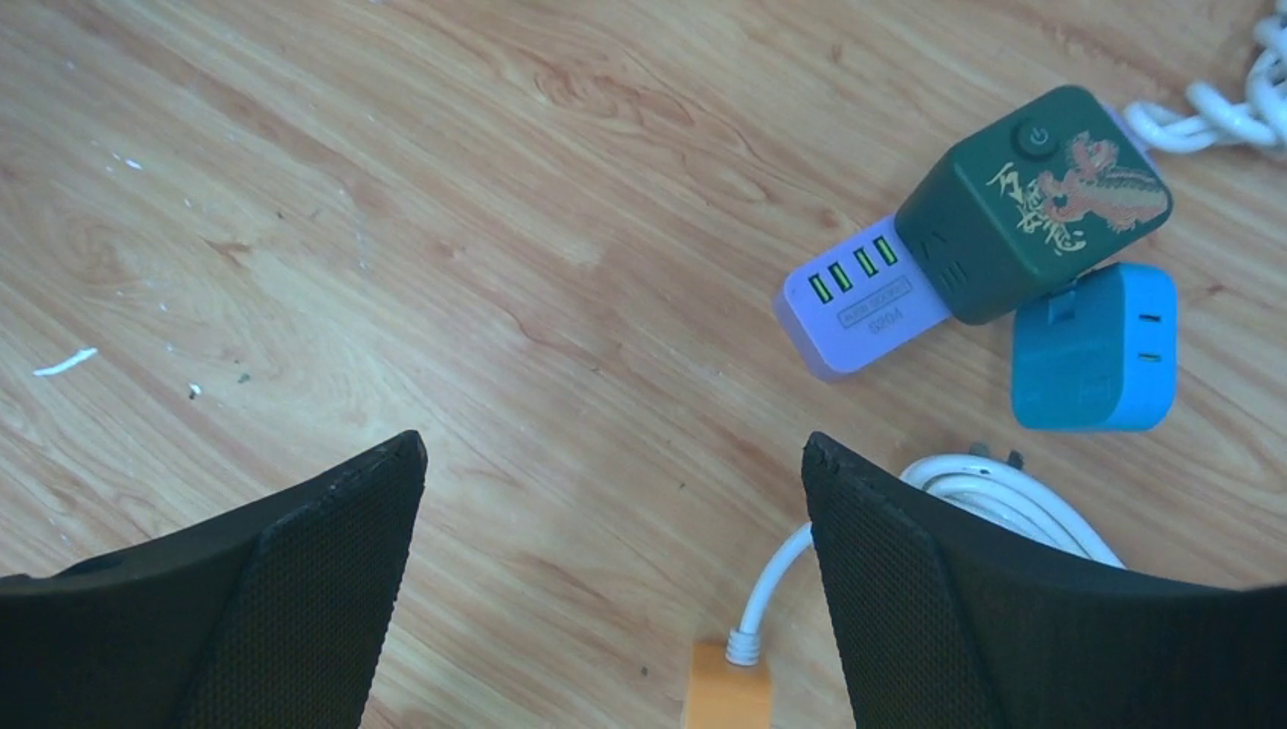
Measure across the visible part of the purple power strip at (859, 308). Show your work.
Real span ≈ 4.7 cm
Edge pixels: (827, 253), (885, 352)
Span in pixels = √((885 - 827)² + (352 - 253)²) = 115 px
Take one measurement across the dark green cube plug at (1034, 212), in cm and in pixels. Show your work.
Real span ≈ 5.6 cm
Edge pixels: (983, 129), (1074, 278)
Span in pixels = √((1074 - 983)² + (278 - 129)²) = 175 px
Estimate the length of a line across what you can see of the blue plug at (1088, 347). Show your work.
Real span ≈ 6.0 cm
Edge pixels: (1014, 347), (1176, 347)
Span in pixels = 1176 - 1014 = 162 px
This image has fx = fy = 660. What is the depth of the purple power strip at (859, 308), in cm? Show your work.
Distance = focal length × real span / span in pixels = 660 × 4.7 / 115 = 27.0 cm
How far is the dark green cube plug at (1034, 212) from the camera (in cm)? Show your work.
Distance = focal length × real span / span in pixels = 660 × 5.6 / 175 = 21.1 cm
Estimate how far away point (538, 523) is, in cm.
29.7
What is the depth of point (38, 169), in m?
0.34
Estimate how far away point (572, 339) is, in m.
0.31
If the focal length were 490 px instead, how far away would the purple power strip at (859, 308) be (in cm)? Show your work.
Distance = focal length × real span / span in pixels = 490 × 4.7 / 115 = 20.0 cm
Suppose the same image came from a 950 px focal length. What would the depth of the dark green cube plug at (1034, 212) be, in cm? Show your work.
Distance = focal length × real span / span in pixels = 950 × 5.6 / 175 = 30.4 cm
